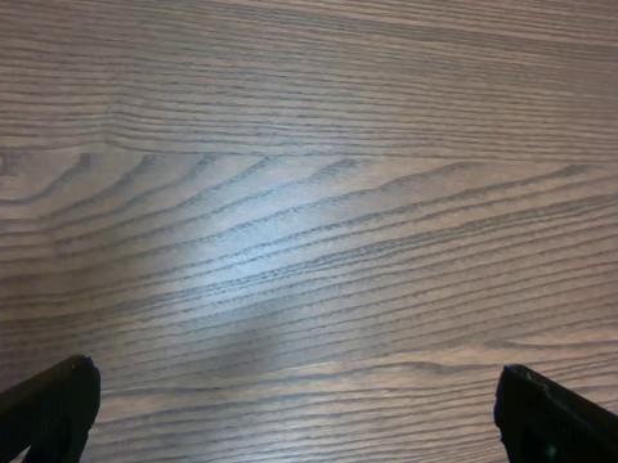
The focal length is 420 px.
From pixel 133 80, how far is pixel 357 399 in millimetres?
216

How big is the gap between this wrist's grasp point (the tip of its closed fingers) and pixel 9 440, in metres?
0.054

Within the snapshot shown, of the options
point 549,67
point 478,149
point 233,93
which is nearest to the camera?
point 233,93

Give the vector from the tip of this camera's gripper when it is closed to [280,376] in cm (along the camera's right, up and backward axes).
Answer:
(-1.3, -4.6, -13.4)

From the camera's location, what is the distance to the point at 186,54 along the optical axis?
0.754ft

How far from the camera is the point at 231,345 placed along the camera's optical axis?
223 mm

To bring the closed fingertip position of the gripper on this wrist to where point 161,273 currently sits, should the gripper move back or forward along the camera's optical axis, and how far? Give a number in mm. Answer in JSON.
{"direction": "forward", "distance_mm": 120}

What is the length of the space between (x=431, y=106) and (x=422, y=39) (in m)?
0.046

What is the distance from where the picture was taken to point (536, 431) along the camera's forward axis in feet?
0.267

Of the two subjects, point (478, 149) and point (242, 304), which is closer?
point (242, 304)

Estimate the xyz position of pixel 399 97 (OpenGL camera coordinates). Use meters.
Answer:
(0.058, 0.086, -0.270)

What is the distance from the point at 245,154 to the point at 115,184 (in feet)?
0.230

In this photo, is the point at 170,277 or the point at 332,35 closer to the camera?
the point at 170,277

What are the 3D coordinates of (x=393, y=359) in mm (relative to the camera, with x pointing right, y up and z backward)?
(50, -77, -251)

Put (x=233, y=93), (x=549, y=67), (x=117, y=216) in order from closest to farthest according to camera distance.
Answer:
(x=117, y=216), (x=233, y=93), (x=549, y=67)

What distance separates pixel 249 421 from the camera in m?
0.222

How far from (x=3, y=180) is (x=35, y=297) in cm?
5.9

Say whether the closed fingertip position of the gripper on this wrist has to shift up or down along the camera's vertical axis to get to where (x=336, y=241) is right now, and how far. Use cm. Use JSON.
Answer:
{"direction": "up", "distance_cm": 2.8}

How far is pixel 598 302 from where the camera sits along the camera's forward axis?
30.5 cm

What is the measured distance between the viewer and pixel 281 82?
0.806 ft

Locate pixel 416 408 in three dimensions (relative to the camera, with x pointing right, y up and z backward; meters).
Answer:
(0.065, -0.107, -0.253)

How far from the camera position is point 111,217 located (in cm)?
21.0

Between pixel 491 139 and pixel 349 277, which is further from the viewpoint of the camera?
pixel 491 139

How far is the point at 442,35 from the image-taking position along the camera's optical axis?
285mm

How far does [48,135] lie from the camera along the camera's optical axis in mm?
205

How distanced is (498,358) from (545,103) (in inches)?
7.31

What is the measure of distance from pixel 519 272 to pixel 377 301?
0.108 metres
